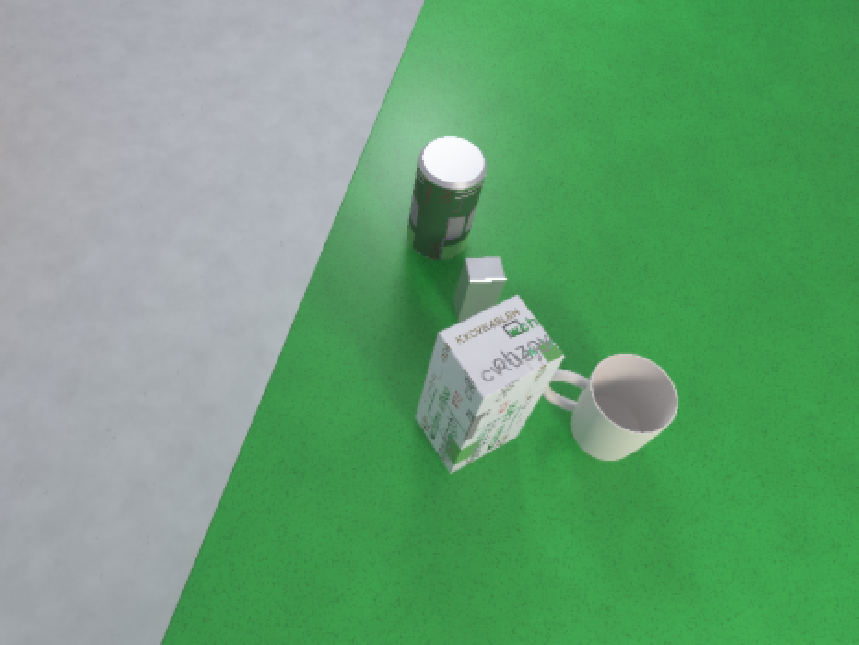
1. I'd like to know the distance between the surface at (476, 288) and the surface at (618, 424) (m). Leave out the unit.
0.18
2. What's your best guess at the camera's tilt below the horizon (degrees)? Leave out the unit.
59
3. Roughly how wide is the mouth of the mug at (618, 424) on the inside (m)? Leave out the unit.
0.07
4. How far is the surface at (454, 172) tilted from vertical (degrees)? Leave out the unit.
89
